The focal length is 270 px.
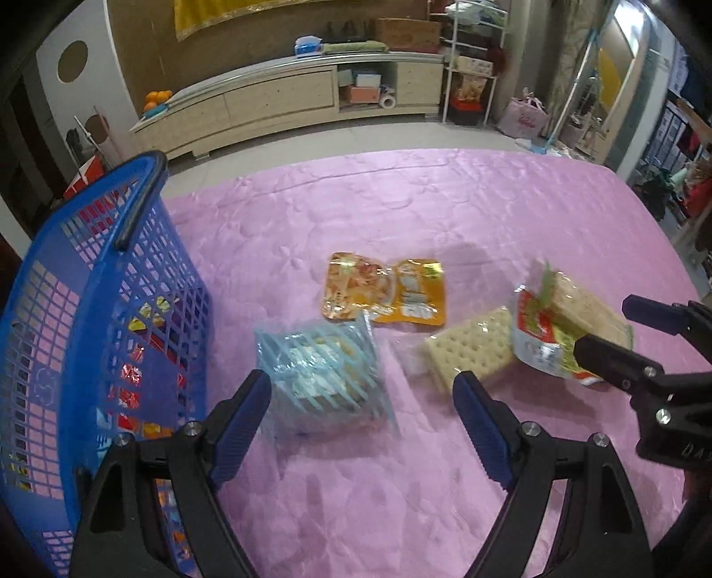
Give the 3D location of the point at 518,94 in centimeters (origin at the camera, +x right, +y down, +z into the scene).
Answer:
(95.8, -123.3, 109.2)

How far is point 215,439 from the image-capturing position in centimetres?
6.5

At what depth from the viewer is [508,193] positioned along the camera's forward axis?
0.912 feet

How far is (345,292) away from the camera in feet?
0.67

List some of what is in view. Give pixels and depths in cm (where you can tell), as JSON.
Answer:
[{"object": "pale blue striped bag", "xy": [323, 376], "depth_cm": 13.7}, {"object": "blue basket", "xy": [147, 285]}]

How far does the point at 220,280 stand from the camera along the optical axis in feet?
0.72

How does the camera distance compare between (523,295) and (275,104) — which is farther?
(275,104)

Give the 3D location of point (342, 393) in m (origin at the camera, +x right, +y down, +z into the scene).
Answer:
(-0.009, 0.050, 0.135)

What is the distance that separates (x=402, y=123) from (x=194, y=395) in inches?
61.88

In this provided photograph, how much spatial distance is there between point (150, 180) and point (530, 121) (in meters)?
1.84

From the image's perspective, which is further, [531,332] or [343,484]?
[531,332]

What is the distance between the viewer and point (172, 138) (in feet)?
3.31

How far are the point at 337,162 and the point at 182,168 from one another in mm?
1422

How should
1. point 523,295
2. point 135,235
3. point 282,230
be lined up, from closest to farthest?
point 135,235 → point 523,295 → point 282,230

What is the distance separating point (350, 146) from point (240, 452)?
1.31 m

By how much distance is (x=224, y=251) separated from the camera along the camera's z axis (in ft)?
0.78

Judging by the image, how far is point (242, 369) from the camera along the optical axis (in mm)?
179

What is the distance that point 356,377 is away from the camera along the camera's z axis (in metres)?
0.14
